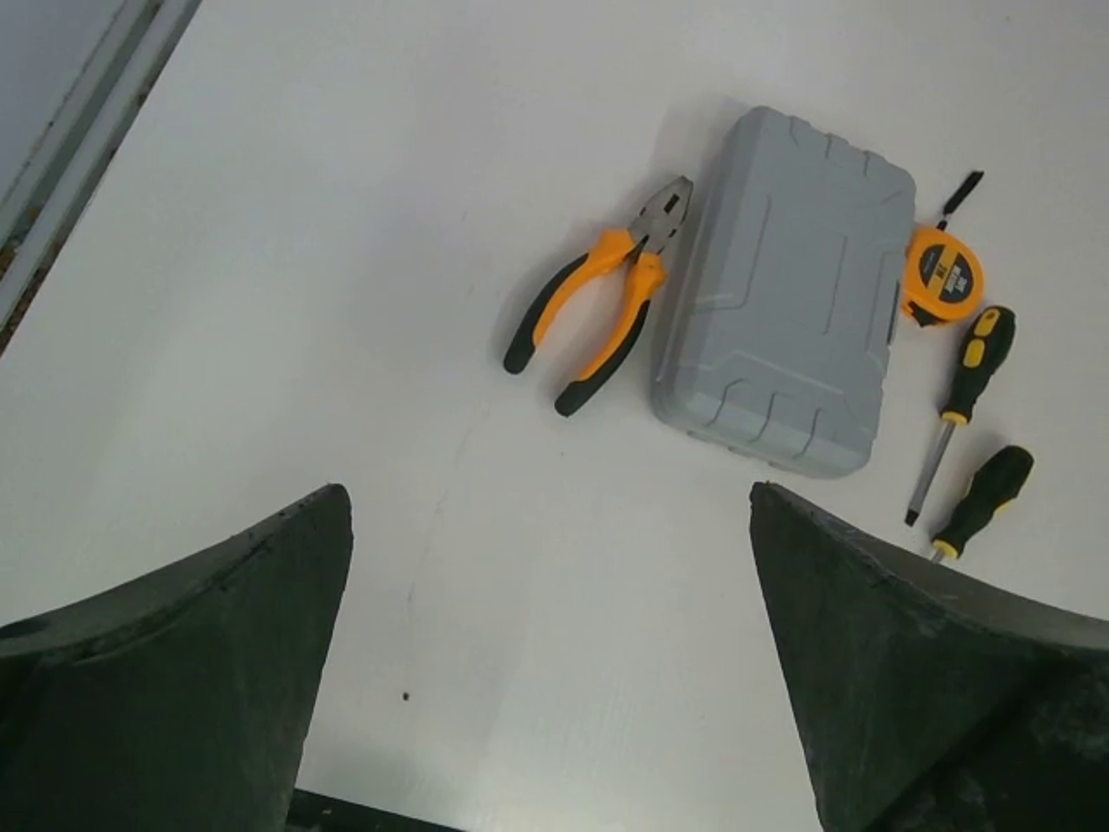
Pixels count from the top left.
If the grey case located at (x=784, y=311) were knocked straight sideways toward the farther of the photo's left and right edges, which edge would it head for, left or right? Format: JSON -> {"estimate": "left"}
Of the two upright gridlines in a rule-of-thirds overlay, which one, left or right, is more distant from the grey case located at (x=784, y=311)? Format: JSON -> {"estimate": "left"}
